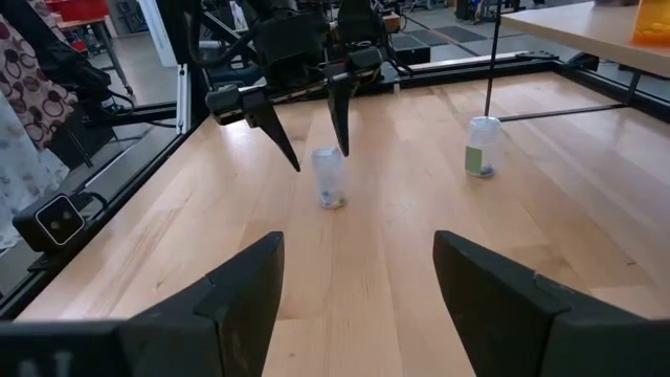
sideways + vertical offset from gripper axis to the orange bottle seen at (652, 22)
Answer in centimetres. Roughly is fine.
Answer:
It's 21 centimetres to the right and 8 centimetres up in the gripper's frame.
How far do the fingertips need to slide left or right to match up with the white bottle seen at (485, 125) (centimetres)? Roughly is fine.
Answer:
Estimate: 15 centimetres to the right.
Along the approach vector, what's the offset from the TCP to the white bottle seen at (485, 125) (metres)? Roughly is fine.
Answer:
Roughly 0.27 metres ahead of the tips.
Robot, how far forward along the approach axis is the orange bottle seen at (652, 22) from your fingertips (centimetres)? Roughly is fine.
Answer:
16 centimetres.
